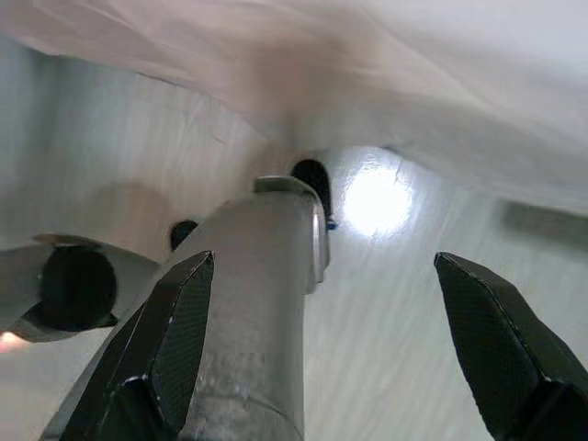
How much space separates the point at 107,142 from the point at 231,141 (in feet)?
0.737

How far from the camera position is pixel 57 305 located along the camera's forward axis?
0.350 m

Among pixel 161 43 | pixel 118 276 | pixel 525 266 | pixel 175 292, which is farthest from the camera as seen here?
pixel 525 266

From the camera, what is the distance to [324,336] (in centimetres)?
64.9

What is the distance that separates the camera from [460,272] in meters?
0.099

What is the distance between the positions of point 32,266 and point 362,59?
0.341 meters

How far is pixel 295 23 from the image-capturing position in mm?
172

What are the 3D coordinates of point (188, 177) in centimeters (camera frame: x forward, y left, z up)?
(62.6, 18.1, 5.9)

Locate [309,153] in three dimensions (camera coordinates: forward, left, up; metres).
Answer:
(0.600, -0.020, 0.095)

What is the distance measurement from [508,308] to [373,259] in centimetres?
54.6

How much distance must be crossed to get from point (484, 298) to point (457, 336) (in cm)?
1.9

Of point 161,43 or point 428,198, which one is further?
point 428,198

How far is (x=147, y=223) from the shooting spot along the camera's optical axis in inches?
25.60

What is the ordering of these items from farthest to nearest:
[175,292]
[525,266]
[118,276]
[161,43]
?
1. [525,266]
2. [118,276]
3. [161,43]
4. [175,292]

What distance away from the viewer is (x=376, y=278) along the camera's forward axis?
62.1 centimetres

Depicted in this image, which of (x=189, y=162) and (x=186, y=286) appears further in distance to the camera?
(x=189, y=162)

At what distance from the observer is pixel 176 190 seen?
0.632 metres

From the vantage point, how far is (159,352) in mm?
72

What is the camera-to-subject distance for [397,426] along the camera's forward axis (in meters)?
0.654

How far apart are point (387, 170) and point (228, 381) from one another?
52.3cm

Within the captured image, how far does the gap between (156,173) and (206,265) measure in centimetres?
57.3

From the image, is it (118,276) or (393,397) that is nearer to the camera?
(118,276)

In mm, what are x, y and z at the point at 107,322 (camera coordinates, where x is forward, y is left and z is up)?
(390, 200, -115)
